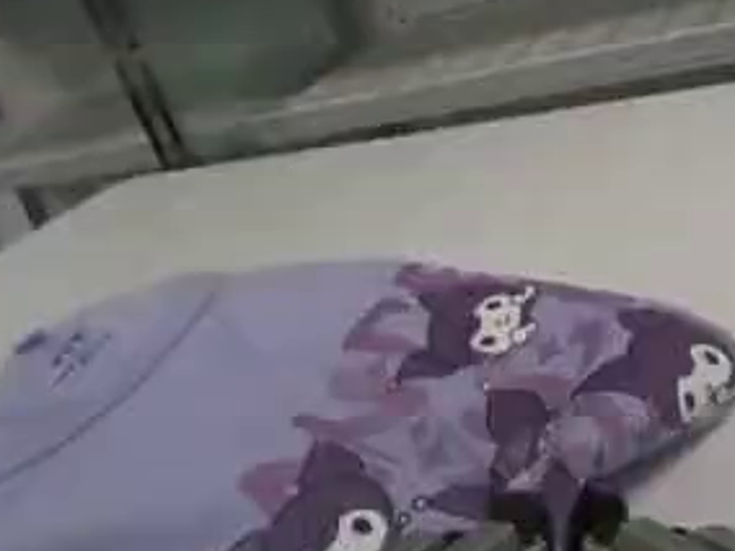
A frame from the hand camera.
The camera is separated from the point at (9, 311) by 55 cm.
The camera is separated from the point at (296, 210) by 54 cm.
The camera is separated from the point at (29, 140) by 152 cm.
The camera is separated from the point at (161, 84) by 107 cm.
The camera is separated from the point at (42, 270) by 60 cm.
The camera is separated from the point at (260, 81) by 116 cm.
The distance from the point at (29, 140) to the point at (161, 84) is 54 cm.
